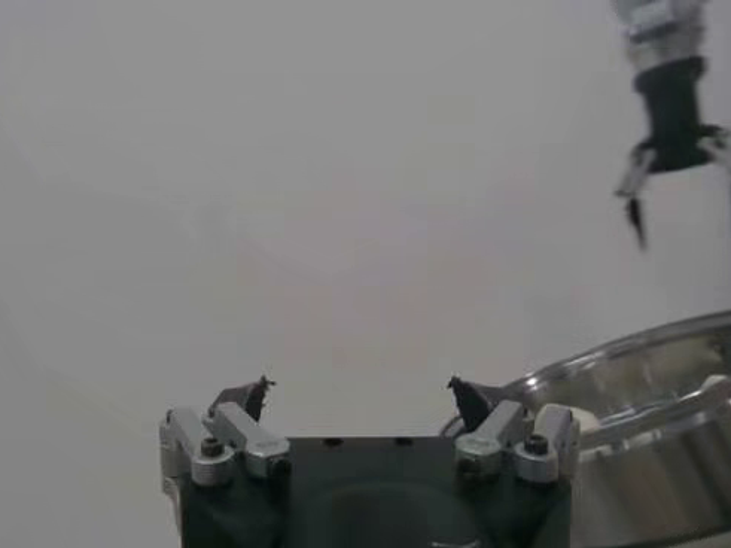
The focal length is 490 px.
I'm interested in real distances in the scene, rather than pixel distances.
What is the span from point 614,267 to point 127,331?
0.80 m

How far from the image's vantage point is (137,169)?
0.73m

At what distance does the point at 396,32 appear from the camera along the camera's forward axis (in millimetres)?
873

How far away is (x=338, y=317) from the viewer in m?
0.75

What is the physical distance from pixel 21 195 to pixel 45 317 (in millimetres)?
186

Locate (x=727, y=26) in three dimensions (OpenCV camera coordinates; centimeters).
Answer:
(74.5, -51.1, 105.4)

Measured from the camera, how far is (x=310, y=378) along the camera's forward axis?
0.72 meters

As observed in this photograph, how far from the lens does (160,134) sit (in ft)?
2.44

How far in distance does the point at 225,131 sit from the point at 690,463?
2.344 feet

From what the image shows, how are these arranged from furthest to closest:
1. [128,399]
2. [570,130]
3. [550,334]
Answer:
[570,130], [550,334], [128,399]

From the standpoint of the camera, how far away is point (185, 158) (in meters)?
0.75

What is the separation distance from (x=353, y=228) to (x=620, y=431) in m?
0.55

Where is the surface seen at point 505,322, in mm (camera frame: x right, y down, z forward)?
(223, 77, 800)

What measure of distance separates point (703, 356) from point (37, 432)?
0.79 meters

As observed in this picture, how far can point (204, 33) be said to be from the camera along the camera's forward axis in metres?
0.79

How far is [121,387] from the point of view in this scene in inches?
26.42

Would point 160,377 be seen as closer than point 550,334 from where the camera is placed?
Yes

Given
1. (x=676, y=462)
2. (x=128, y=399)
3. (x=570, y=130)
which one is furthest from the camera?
(x=570, y=130)

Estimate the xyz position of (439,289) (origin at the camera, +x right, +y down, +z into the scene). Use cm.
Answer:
(11.7, 2.5, 78.9)

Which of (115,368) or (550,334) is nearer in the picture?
(115,368)

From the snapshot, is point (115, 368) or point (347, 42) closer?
point (115, 368)

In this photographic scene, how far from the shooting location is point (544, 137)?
0.89 metres

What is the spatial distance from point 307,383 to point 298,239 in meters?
0.22
